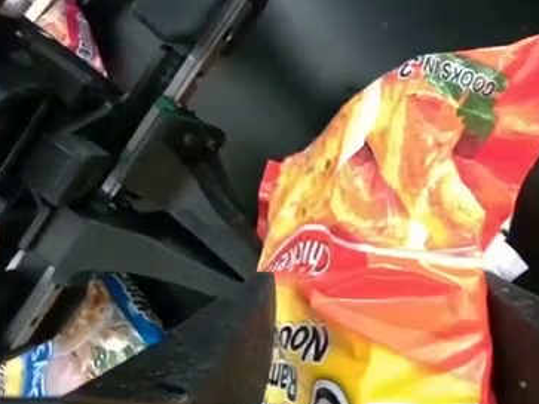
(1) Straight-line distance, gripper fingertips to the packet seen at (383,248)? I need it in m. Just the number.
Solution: 0.013
